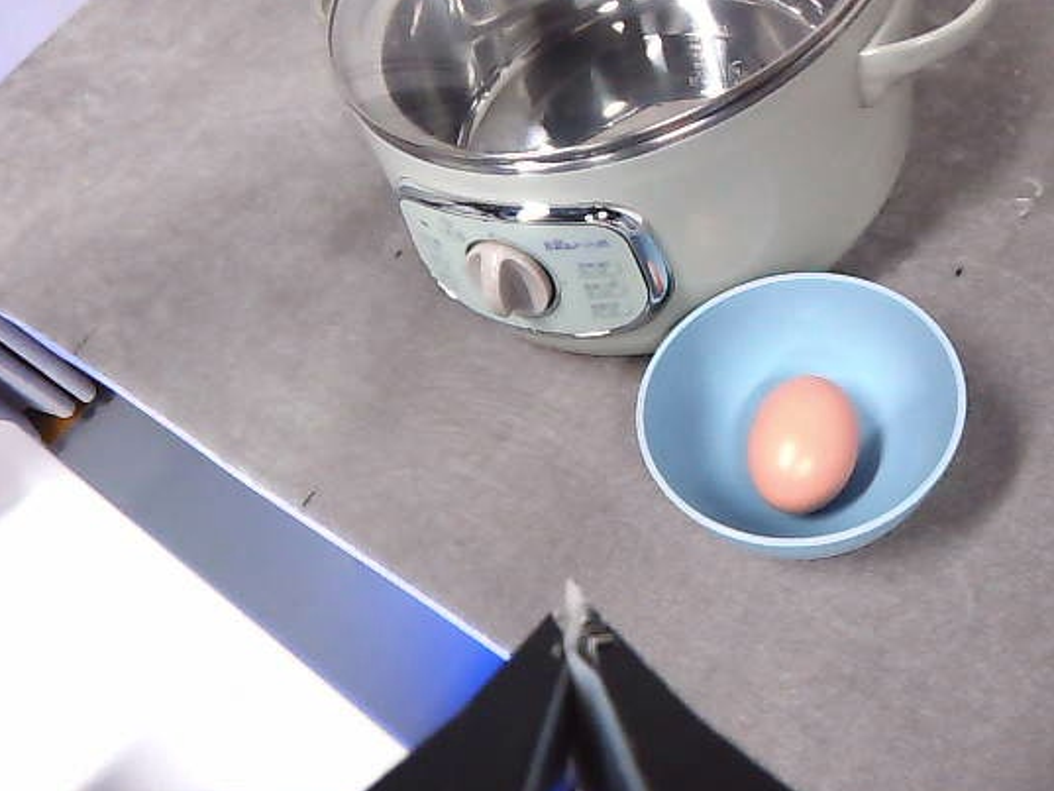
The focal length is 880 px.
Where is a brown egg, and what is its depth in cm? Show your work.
Location: (805, 442)
Edges: (792, 511), (814, 375)
Span in pixels = √((814 − 792)² + (511 − 375)²) = 138 px
True span ≈ 5.6 cm
Distance = focal length × true span / span in pixels = 880 × 5.6 / 138 = 35.7 cm
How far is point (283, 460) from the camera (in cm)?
46.4
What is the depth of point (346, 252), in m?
0.528
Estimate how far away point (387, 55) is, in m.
0.401
